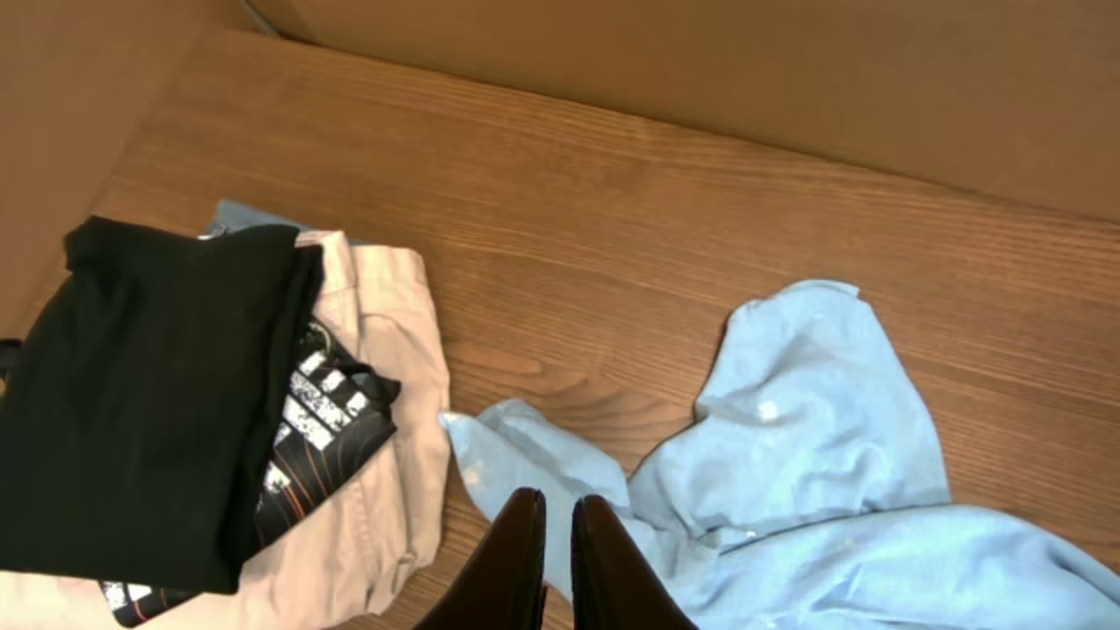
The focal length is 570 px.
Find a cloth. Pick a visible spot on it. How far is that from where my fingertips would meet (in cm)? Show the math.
Where the fingertips would meet: at (555, 518), depth ≈ 9.5 cm
Cloth: at (142, 403), depth ≈ 32.9 cm
Ahead = object depth − fingertip depth = 32.9 − 9.5 = 23.4 cm
Right of the fingertips ≈ -24.4 cm
Down from the fingertips ≈ 1.7 cm
Straight-line distance = √(ahead² + right² + down²) = √(23.4² + (-24.4)² + 1.7²) = 33.8 cm
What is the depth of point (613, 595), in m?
0.061
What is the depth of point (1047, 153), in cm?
42.6
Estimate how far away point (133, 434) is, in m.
0.318
